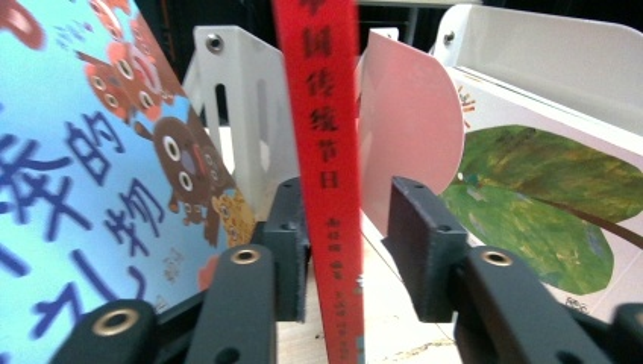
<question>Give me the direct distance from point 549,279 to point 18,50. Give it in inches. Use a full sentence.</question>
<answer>Point 18,50 lies at a distance from point 549,279 of about 10 inches.</answer>
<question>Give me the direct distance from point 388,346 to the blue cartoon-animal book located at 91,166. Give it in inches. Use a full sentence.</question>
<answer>The blue cartoon-animal book located at 91,166 lies at a distance from point 388,346 of about 7 inches.</answer>
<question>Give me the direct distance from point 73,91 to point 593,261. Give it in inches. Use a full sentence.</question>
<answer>Point 593,261 lies at a distance from point 73,91 of about 9 inches.</answer>
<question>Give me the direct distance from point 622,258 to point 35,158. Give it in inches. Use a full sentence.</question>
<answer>Point 35,158 lies at a distance from point 622,258 of about 9 inches.</answer>
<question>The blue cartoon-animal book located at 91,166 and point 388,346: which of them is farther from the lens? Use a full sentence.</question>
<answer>Comparing point 388,346 and the blue cartoon-animal book located at 91,166, the more distant object is point 388,346.</answer>
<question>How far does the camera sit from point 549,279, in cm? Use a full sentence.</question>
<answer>From where the picture was taken, point 549,279 is about 19 centimeters away.</answer>
